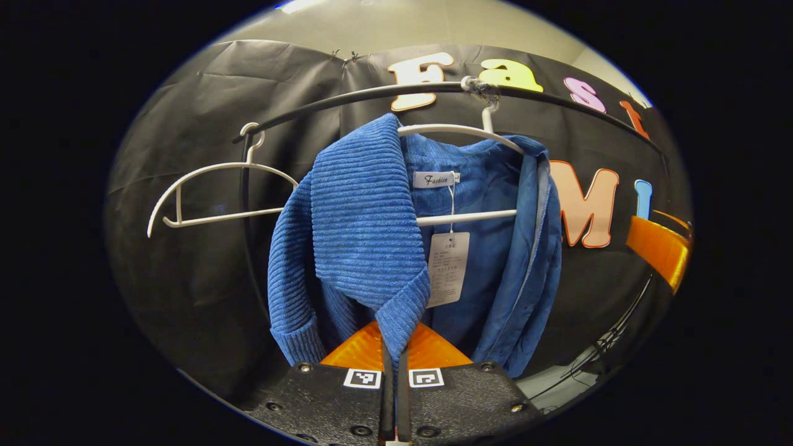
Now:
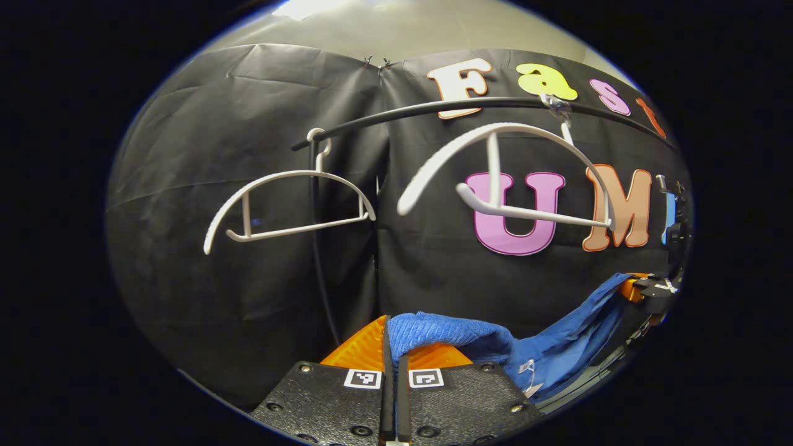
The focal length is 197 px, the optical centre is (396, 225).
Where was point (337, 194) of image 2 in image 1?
[282, 185]
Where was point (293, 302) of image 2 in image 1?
[237, 289]
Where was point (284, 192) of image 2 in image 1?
[228, 183]
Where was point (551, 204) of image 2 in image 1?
hidden
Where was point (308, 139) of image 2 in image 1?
[242, 132]
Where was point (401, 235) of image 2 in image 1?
hidden
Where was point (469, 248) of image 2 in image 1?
hidden
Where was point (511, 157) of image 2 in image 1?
hidden
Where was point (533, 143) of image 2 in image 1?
hidden
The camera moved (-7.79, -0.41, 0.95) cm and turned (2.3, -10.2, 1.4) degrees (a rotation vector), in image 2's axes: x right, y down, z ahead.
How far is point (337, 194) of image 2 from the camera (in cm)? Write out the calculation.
Match in image 1: (282, 185)
Lens distortion: too large to triangulate
Depth by eye ~ 54.9 cm
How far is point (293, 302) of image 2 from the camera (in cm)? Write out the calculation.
Match in image 1: (237, 289)
Lens distortion: too large to triangulate
Depth by eye ~ 40.6 cm
